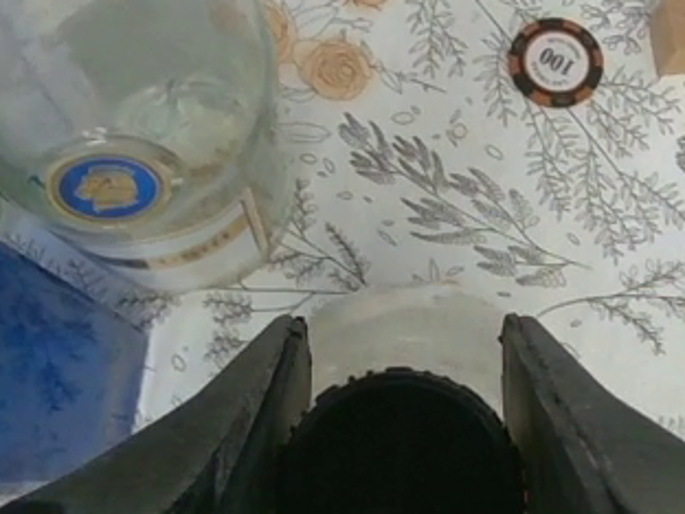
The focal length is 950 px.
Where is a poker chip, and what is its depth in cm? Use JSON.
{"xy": [554, 58], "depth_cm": 39.6}
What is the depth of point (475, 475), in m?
0.104
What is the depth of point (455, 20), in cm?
40.2
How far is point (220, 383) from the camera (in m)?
0.114
